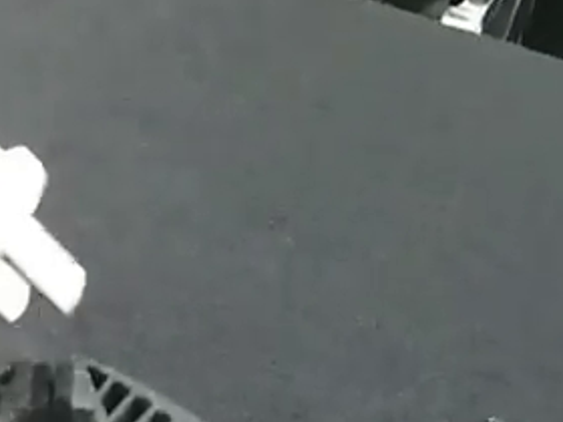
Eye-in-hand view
### Which one is more distant from the lens: the spot at (212, 370) or the spot at (531, 220)?
The spot at (531, 220) sits farther back.

### Which one is more distant from the lens: the spot at (475, 105) or the spot at (328, 368)?
The spot at (475, 105) sits farther back.

### Which one is more distant from the lens: the spot at (67, 123) or the spot at (256, 37)?
The spot at (256, 37) sits farther back.

### Estimate depth: the spot at (185, 29).
It's about 16.3 inches away.

### how far between the spot at (475, 105) and the spot at (531, 220)
Approximately 2.8 inches.

### Report the point-to-point distance between the spot at (212, 370) and the spot at (256, 37).
I'd say 7.6 inches.

